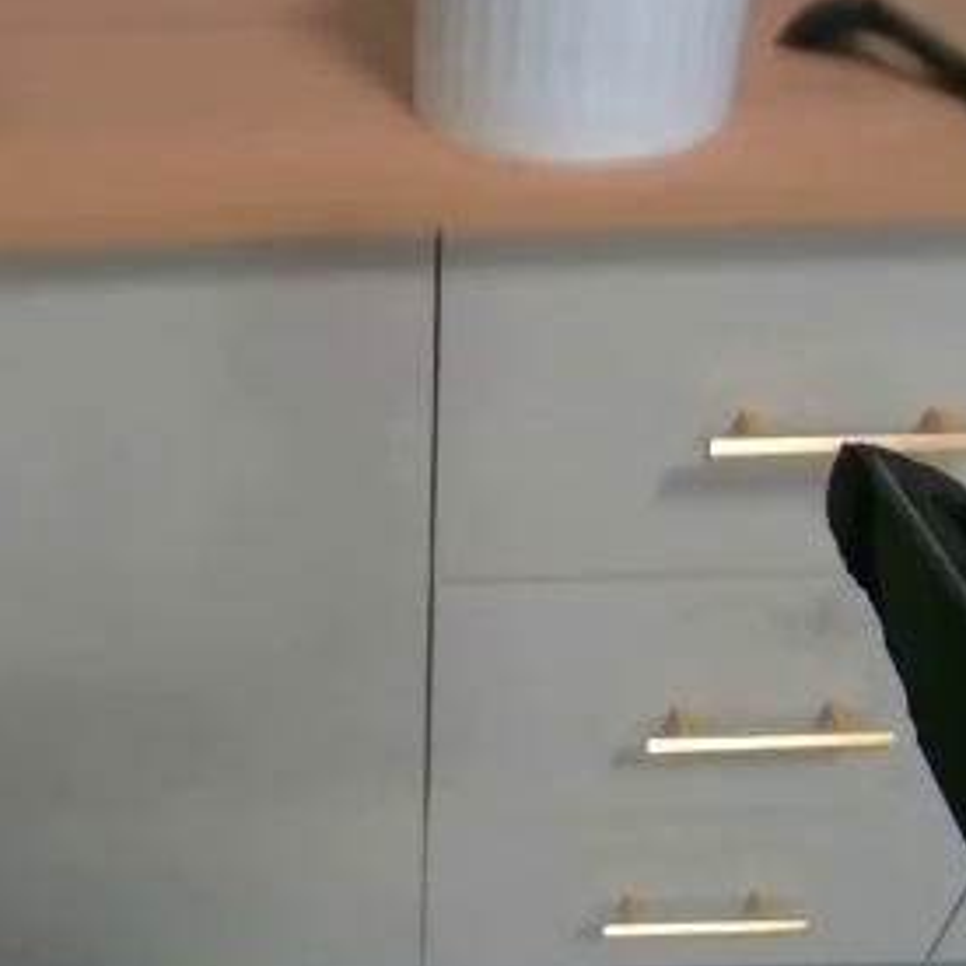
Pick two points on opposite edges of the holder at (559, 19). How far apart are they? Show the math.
Actual span ≈ 12.9 cm
Edge pixels: (418, 19), (743, 19)
Apparent span = 743 - 418 = 325 px
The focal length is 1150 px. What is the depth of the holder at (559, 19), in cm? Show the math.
Depth = focal length × actual span / apparent span = 1150 × 12.9 / 325 = 45.6 cm
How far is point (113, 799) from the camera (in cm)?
73.6
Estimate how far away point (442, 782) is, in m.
0.719
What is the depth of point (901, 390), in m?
0.527
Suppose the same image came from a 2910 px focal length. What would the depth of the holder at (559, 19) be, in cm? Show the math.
Depth = focal length × actual span / apparent span = 2910 × 12.9 / 325 = 115.5 cm
